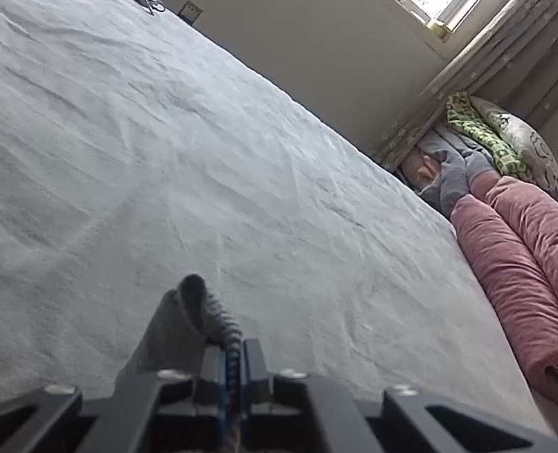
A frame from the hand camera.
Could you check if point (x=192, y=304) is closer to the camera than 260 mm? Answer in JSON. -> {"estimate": true}
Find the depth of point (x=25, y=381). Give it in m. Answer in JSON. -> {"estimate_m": 0.254}
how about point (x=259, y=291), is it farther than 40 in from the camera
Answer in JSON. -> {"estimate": false}
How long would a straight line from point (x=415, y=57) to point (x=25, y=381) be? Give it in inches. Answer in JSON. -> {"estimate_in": 91.6}
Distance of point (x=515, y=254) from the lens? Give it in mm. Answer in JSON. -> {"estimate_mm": 1141}
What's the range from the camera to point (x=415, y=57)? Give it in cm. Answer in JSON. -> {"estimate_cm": 226.7}
